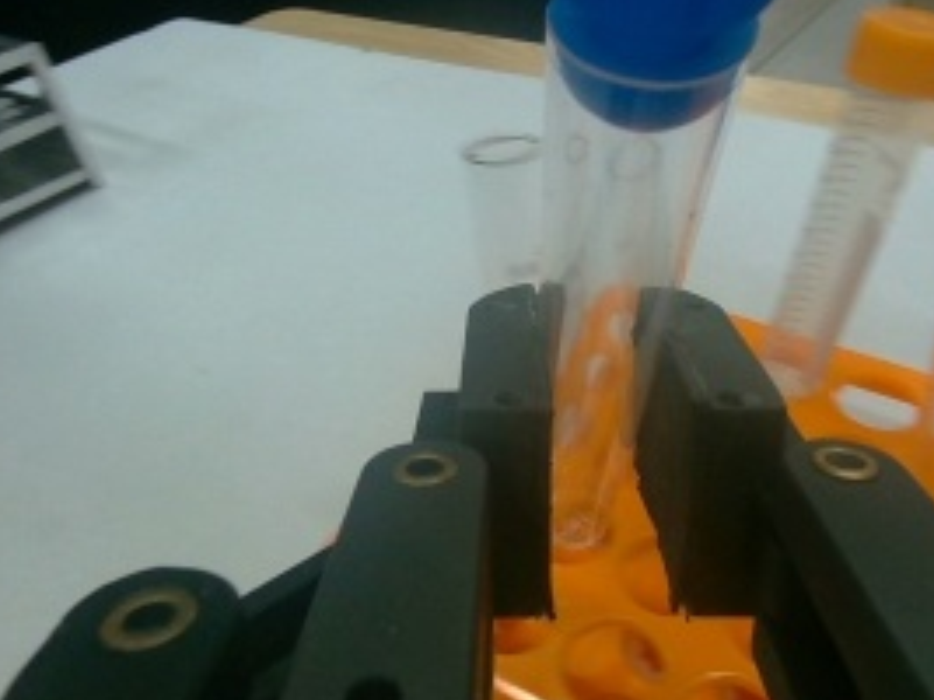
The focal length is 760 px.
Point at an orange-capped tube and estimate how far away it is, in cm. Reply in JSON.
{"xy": [914, 50], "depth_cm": 13.3}
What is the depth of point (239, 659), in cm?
5.9
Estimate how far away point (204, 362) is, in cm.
28.5
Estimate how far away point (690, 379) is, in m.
0.079
